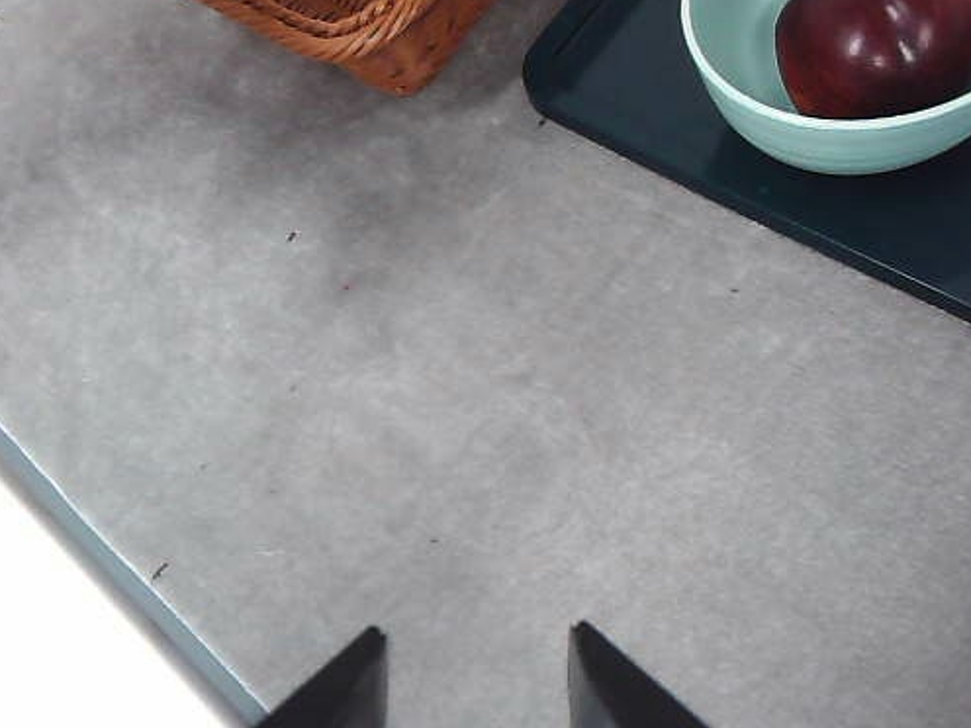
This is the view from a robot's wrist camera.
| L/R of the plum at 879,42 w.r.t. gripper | Right. |
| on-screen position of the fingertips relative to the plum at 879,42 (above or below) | Below. |
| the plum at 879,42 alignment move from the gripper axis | Right: 0.127 m, up: 0.089 m. |
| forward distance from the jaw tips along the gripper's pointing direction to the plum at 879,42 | 0.201 m. |
